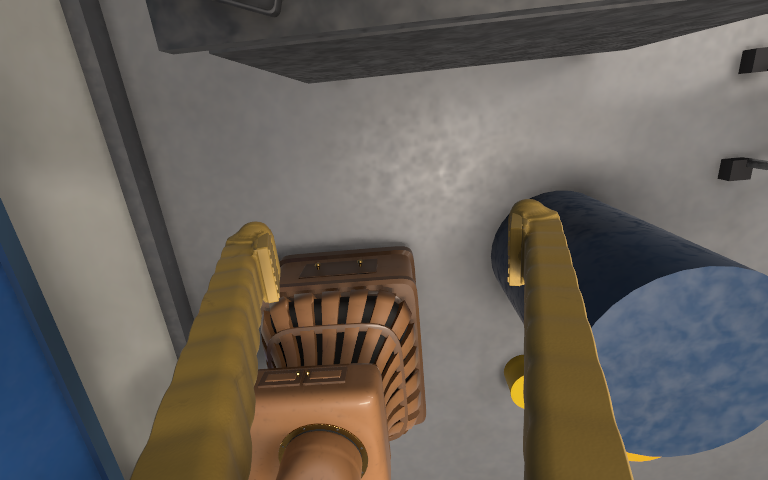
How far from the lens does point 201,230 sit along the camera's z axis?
4.772ft

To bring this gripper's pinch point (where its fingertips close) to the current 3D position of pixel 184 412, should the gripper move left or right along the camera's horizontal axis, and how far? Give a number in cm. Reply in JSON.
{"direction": "left", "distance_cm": 5.2}

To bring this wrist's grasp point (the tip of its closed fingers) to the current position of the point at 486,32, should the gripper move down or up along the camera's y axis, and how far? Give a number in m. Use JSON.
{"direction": "up", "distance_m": 0.327}

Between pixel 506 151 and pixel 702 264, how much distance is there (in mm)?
730

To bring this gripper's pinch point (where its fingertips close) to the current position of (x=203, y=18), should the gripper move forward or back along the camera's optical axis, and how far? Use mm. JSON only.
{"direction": "forward", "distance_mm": 188}

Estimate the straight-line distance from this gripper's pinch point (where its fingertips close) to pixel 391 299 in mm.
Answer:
876

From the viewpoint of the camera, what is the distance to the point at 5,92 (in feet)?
3.114

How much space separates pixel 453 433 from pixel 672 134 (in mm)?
1515

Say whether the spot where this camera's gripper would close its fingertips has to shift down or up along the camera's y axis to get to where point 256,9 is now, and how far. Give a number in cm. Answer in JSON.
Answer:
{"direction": "up", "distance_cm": 24.7}

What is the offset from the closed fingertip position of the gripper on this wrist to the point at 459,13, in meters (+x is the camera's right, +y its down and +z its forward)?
(0.080, -0.252, 0.180)

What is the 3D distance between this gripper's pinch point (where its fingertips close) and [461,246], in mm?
1249

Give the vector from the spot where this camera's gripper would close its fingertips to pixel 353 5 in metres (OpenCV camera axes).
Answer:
(-0.038, -0.261, 0.180)

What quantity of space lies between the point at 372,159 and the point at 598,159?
0.804 metres

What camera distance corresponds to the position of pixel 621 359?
77.8 centimetres

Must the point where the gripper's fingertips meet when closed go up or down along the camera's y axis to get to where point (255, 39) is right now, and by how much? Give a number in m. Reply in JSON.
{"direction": "up", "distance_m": 0.231}

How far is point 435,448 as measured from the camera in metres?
1.789

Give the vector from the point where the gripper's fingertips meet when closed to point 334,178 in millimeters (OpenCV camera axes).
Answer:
(-186, -227, 1139)

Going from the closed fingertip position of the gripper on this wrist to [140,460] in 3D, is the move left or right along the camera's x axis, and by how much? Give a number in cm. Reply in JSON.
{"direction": "left", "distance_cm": 5.5}

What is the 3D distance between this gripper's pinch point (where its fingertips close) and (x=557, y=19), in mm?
507

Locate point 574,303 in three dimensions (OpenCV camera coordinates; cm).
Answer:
(6.1, 2.0, 11.9)
